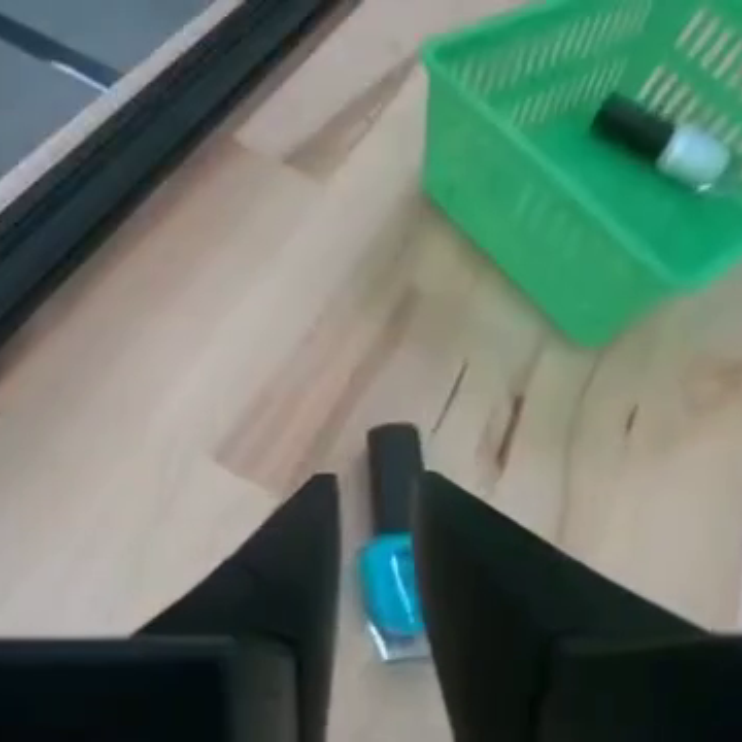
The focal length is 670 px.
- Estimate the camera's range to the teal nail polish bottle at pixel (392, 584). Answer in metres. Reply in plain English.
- Depth: 0.173 metres.
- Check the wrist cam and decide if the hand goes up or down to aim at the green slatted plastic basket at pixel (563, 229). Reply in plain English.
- Up from the camera's view.
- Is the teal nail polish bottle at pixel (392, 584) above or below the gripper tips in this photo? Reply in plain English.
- In the photo, the teal nail polish bottle at pixel (392, 584) is below the gripper tips.
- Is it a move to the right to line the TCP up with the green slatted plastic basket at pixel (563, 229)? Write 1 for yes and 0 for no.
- 1
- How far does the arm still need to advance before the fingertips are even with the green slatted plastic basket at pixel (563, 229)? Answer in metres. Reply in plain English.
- 0.107 metres more.
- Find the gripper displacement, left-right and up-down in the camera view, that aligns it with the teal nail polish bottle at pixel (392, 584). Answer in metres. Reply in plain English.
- Translate 0.009 metres right and 0.054 metres down.
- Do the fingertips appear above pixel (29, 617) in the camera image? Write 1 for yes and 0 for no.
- 1.
